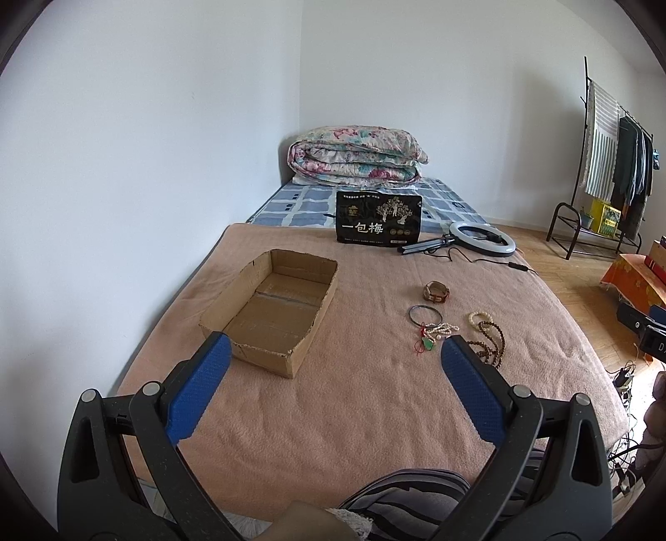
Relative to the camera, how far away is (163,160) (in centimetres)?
42.4

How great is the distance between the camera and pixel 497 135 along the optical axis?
1496mm

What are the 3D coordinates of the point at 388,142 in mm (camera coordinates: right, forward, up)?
(276, 1191, 612)

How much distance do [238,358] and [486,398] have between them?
0.384m

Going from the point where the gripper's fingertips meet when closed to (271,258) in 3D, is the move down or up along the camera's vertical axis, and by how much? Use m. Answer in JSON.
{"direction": "up", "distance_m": 0.043}

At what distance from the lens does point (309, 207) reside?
3.362ft

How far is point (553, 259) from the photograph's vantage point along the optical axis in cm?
137.9

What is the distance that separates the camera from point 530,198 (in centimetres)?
169.8

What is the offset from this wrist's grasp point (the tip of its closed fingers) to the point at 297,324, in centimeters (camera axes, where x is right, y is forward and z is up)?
(-6.5, 31.7, -7.6)

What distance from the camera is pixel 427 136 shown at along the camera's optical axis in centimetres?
158.4

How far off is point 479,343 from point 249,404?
0.392 m

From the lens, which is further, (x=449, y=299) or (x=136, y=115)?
(x=449, y=299)

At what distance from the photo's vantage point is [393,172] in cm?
130.1

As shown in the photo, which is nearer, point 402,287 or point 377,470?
point 377,470

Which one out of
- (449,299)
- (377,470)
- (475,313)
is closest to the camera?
(377,470)

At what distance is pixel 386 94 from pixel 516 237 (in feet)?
4.786

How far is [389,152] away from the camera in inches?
48.16

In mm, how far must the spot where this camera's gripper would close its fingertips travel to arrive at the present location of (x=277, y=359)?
233

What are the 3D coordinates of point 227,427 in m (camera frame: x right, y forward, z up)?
(-0.145, 0.273, -0.225)

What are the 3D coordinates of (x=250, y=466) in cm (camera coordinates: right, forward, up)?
(-10.3, 23.0, -25.2)

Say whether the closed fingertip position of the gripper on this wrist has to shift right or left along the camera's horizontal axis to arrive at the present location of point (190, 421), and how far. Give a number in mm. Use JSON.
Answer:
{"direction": "left", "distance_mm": 51}

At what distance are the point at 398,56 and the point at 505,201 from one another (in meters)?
1.415

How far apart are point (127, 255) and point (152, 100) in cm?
30.6

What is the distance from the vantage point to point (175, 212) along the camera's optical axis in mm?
498

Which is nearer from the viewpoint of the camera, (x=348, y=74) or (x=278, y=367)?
(x=278, y=367)

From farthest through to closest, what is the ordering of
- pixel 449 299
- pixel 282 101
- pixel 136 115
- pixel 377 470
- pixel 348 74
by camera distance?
pixel 348 74
pixel 282 101
pixel 449 299
pixel 136 115
pixel 377 470

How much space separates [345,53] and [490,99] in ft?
3.629
